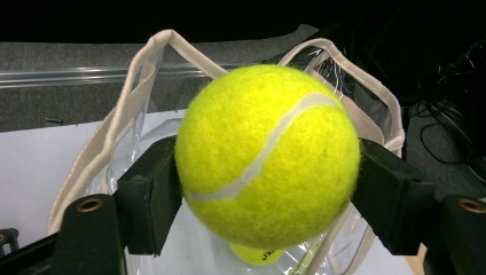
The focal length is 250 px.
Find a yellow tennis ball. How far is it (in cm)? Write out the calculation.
Location: (256, 256)
Opposite edges: (235, 253), (277, 258)
Span in pixels = √((277 − 235)² + (258 − 253)²) = 42 px
Physical span ≈ 4.5 cm
Distance from the camera = focal length × physical span ÷ span in pixels = 250 × 4.5 ÷ 42 = 26.8 cm
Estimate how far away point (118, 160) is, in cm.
30.7
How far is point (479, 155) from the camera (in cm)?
131.8
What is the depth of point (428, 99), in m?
1.51
